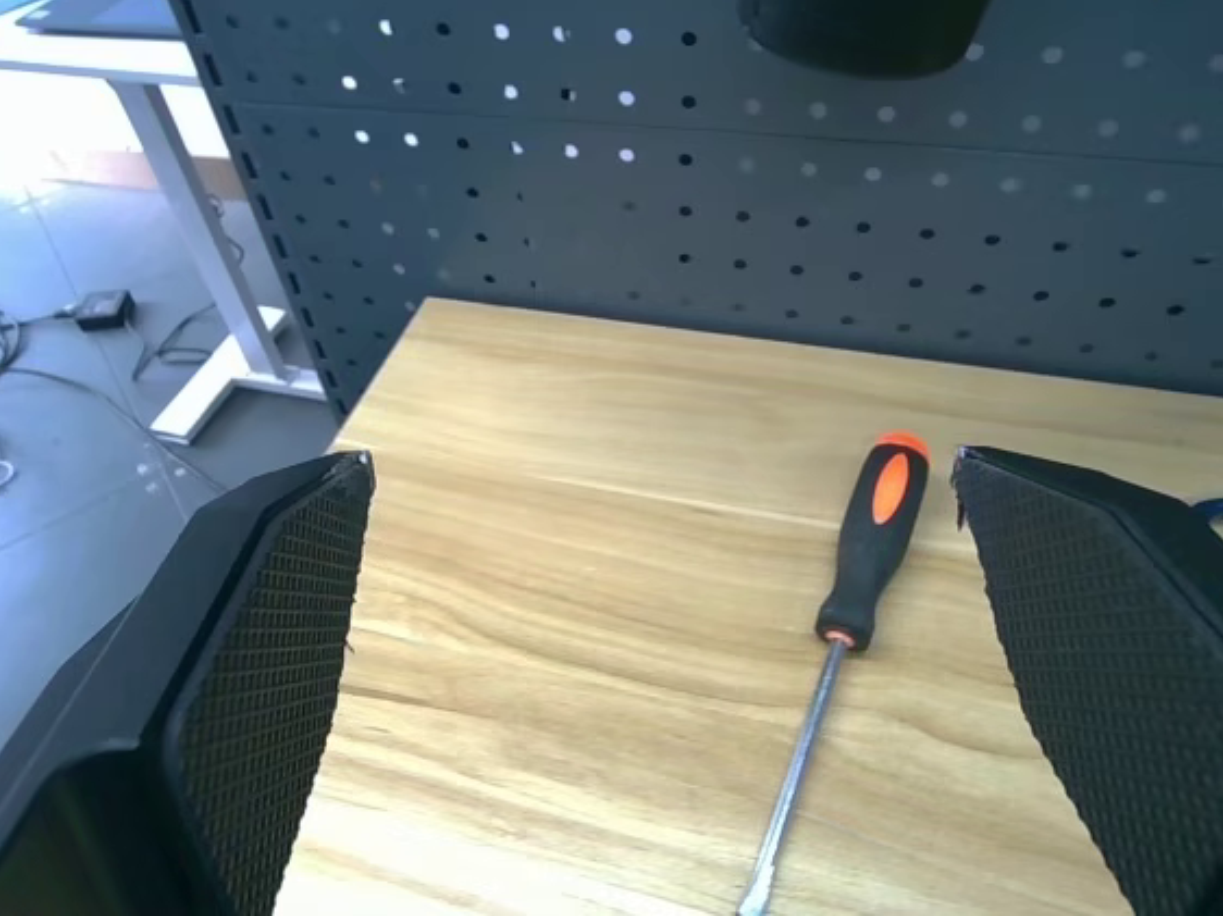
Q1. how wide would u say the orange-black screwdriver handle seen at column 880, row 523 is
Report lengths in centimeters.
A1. 2.1 cm

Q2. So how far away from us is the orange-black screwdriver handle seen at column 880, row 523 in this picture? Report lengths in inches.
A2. 11.6 in

